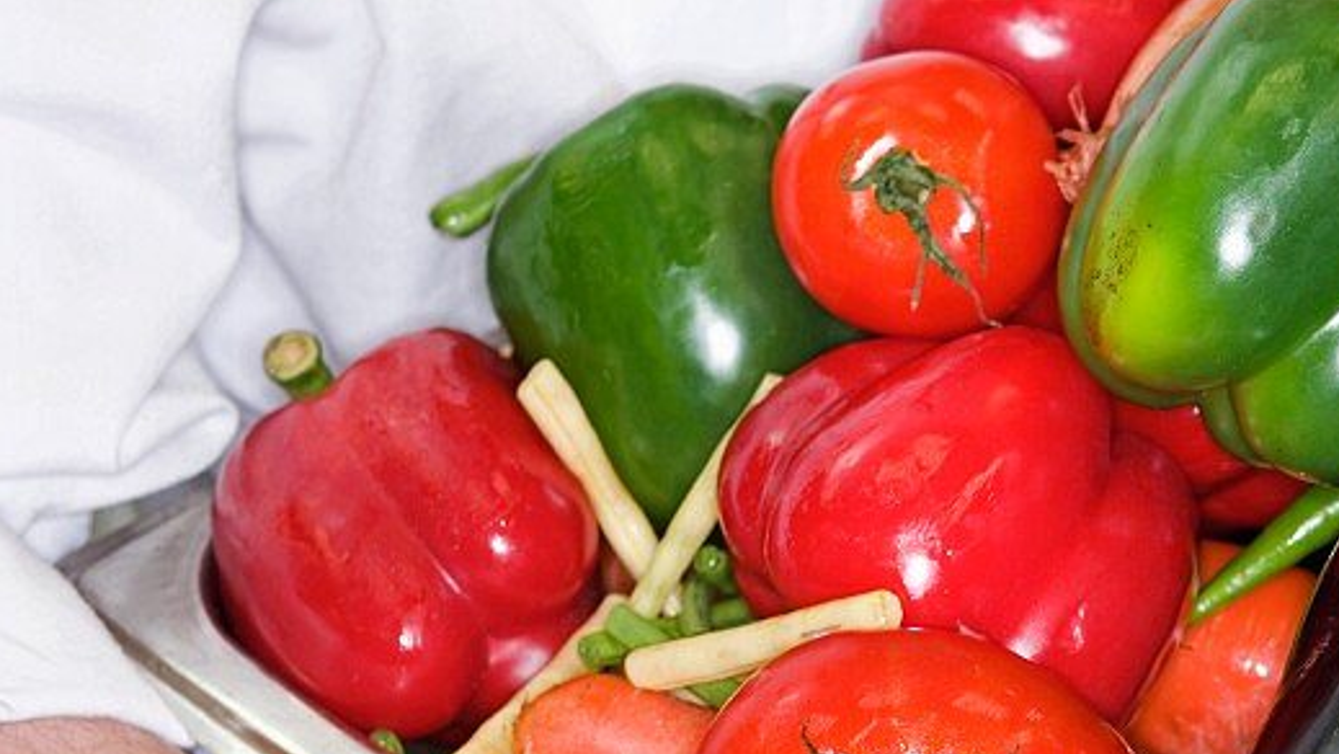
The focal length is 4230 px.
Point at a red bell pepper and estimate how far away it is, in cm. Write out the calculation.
Pixel: (966, 499)
Opposite edges: (739, 427), (1188, 574)
Size in pixels = √((1188 - 739)² + (574 - 427)²) = 472 px
Real size ≈ 9.2 cm
Depth = focal length × real size / size in pixels = 4230 × 9.2 / 472 = 82.4 cm
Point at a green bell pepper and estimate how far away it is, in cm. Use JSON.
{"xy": [1327, 236], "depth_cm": 81.0}
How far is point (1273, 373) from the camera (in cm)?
82.5
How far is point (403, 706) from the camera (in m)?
0.878
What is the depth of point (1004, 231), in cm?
86.3
